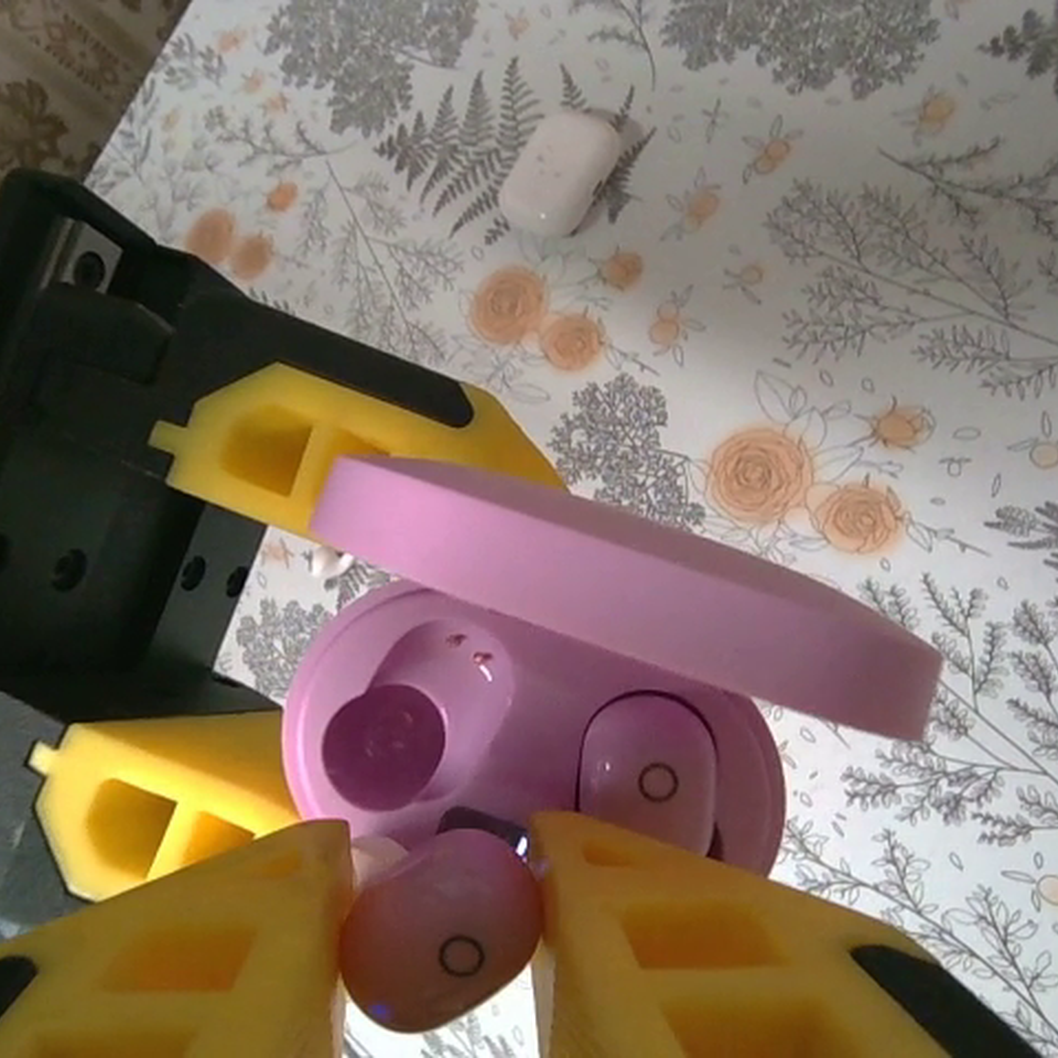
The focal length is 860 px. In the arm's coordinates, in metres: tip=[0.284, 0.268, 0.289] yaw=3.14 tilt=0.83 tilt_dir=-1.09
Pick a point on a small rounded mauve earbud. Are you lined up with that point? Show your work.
Small rounded mauve earbud: pixel (444, 926)
Going straight down, the gripper lands at: (438, 856)
Offset right in the picture ≈ 0.007 m
Offset up in the picture ≈ -0.004 m
Picture right, in the arm's axes = (cos(yaw), sin(yaw)) = (cos(3.14), sin(3.14)) = (-1.000, 0.002)
Picture up, in the arm's axes = (-sin(yaw), cos(yaw)) = (-0.002, -1.000)
Move = offset right × picture right + offset up × picture up = 0.007 × (-1.000, 0.002) + (-0.004) × (-0.002, -1.000) = (-0.007, 0.004) m
Target = tip + move = (0.284, 0.268) + (-0.007, 0.004) = (0.277, 0.272) m
Distance to move = √((-0.007)² + 0.004²) = 0.008 m
Lined up (within 0.02 m)? 0.008 < 0.02, so yes
